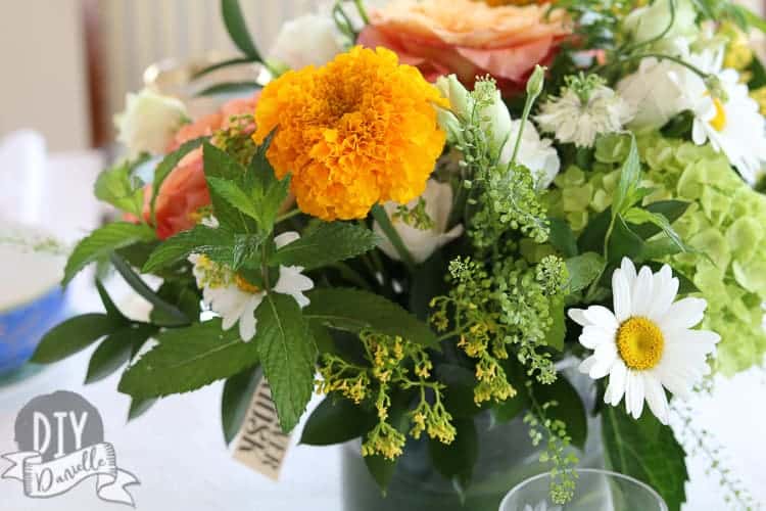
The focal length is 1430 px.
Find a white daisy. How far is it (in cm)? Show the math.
Location: (644, 340)
Opposite edges: (632, 263), (663, 422)
Size in pixels = √((663 - 632)² + (422 - 263)²) = 162 px
Actual size ≈ 5.9 cm
Distance from the camera = focal length · actual size / size in pixels = 1430 · 5.9 / 162 = 52.1 cm
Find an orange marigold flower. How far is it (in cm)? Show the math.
Location: (351, 133)
Opposite edges: (255, 139), (437, 127)
Size in pixels = √((437 - 255)² + (139 - 127)²) = 182 px
Actual size ≈ 6.7 cm
Distance from the camera = focal length · actual size / size in pixels = 1430 · 6.7 / 182 = 52.6 cm
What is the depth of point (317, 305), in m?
0.555
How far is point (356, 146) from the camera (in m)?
0.514
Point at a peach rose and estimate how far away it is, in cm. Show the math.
Location: (191, 173)
Opposite edges: (157, 236), (233, 99)
Size in pixels = √((233 - 157)² + (236 - 99)²) = 157 px
Actual size ≈ 6.6 cm
Distance from the camera = focal length · actual size / size in pixels = 1430 · 6.6 / 157 = 60.1 cm
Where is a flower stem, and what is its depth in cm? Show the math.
Location: (392, 235)
Opposite edges: (374, 205), (414, 269)
Size in pixels = √((414 - 374)² + (269 - 205)²) = 75 px
Actual size ≈ 3.0 cm
Distance from the camera = focal length · actual size / size in pixels = 1430 · 3.0 / 75 = 57.2 cm
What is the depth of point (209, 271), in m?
0.547
